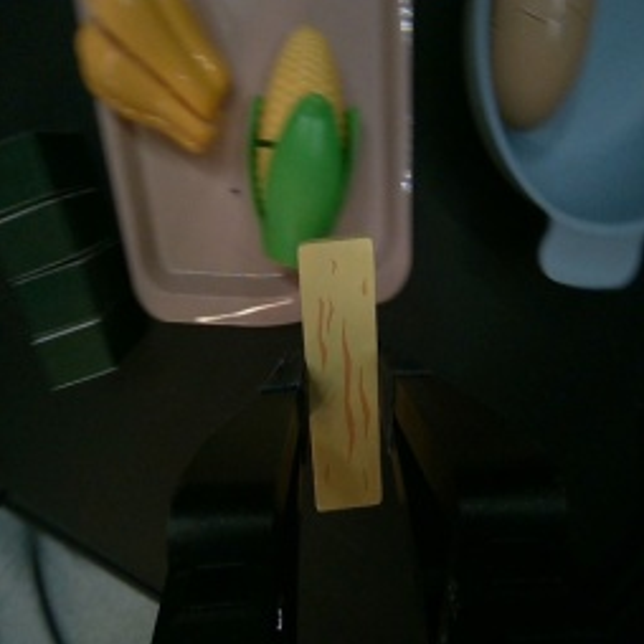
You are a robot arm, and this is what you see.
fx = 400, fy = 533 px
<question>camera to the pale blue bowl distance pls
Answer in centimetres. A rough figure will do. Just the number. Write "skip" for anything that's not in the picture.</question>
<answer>18</answer>
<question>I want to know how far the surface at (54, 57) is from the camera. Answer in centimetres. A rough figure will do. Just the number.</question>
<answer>19</answer>
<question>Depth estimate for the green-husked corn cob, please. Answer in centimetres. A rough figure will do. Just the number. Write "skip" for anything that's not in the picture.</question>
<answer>17</answer>
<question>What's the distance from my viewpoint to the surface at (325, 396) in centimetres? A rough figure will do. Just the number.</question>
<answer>13</answer>
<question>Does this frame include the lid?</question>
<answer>no</answer>
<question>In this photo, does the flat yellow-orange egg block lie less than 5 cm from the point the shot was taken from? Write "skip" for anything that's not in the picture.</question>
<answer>no</answer>
